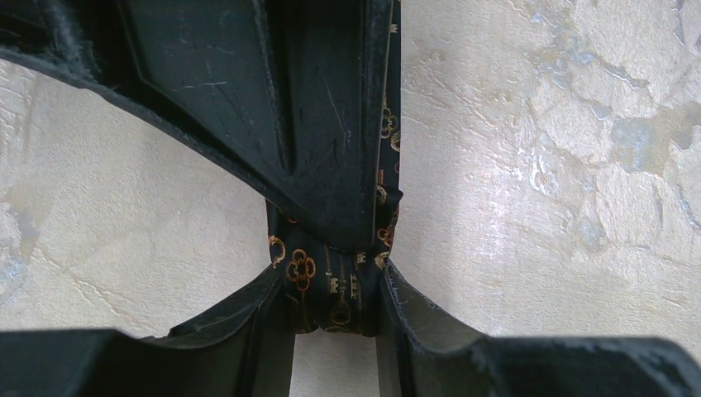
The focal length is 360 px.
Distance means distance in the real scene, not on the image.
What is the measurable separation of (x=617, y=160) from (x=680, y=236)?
4.2 cm

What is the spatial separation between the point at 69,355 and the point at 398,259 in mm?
130

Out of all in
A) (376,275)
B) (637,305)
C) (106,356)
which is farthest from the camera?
(637,305)

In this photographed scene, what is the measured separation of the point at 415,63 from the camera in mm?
160

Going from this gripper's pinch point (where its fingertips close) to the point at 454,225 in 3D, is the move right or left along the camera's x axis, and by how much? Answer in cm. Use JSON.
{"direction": "right", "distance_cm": 5.0}

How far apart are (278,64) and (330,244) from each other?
0.179ft

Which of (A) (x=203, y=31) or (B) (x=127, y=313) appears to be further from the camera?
(B) (x=127, y=313)

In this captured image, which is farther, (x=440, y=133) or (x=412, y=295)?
(x=440, y=133)

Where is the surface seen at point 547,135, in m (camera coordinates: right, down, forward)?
(0.085, -0.028, 0.157)

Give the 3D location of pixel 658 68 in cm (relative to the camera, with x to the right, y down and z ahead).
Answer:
(13.6, -5.9, 15.8)

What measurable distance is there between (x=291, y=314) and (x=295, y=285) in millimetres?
10

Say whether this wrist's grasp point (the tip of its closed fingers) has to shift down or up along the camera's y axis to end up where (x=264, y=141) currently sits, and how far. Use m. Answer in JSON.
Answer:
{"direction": "up", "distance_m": 0.039}

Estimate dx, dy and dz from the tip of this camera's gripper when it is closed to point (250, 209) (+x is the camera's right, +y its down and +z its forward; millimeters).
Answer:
(-39, -20, 8)

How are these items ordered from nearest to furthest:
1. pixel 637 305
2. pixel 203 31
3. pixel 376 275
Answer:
pixel 203 31, pixel 376 275, pixel 637 305

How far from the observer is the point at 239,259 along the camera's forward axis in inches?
6.10

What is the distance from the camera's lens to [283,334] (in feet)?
0.366

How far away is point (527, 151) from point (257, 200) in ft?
0.396

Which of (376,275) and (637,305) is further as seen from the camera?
(637,305)

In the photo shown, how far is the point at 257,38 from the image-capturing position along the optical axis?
0.078m

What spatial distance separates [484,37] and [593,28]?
0.049 metres

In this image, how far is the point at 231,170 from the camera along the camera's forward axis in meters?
0.094

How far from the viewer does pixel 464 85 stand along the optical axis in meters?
0.159

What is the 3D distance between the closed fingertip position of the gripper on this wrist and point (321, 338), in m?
0.036

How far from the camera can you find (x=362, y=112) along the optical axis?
3.41 inches

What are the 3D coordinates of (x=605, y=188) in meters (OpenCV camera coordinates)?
(0.110, -0.005, 0.155)

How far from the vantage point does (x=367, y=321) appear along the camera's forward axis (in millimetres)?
122

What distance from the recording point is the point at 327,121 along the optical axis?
89 mm
